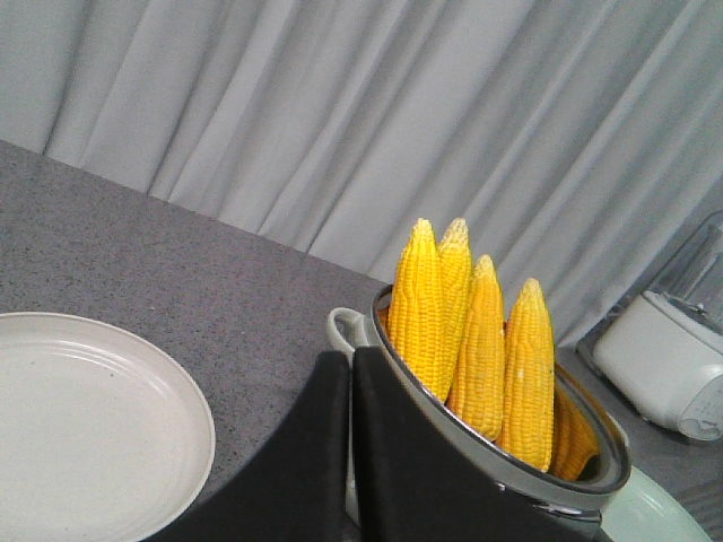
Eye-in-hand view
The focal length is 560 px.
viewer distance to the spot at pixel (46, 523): 12.1 inches.
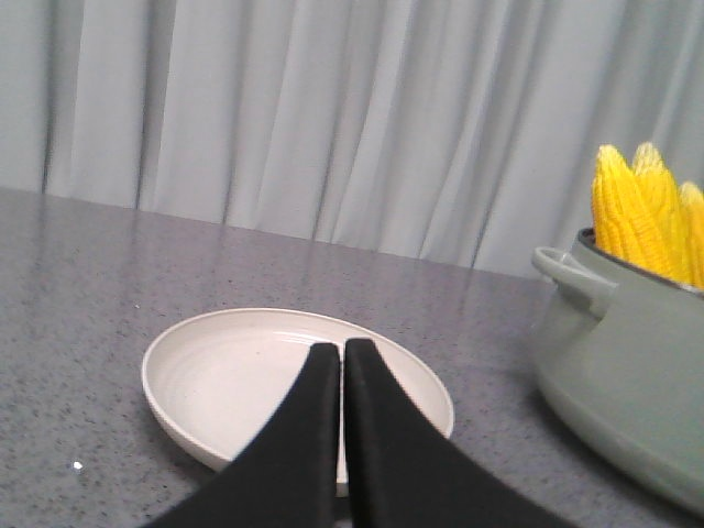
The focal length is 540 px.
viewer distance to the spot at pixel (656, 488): 13.2 inches.
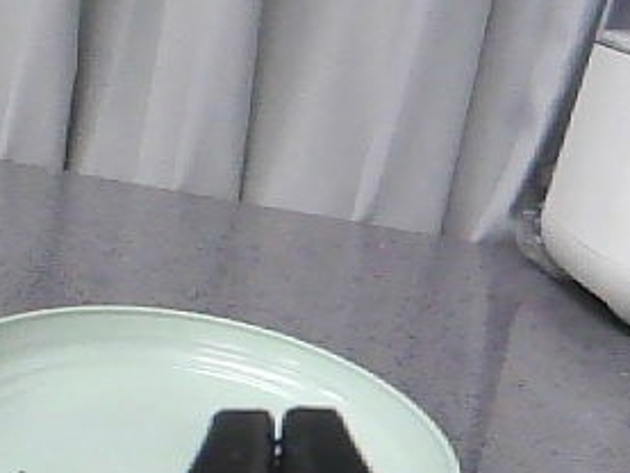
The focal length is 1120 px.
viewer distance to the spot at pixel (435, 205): 33.1 inches.
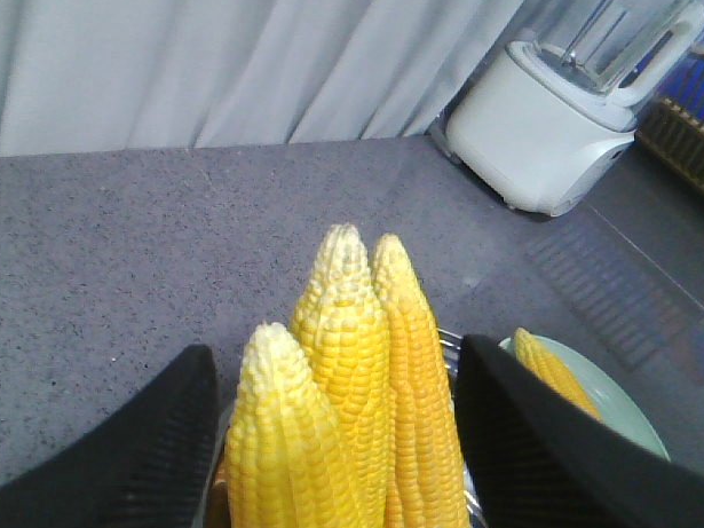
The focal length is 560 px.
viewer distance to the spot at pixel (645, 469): 2.9 inches.
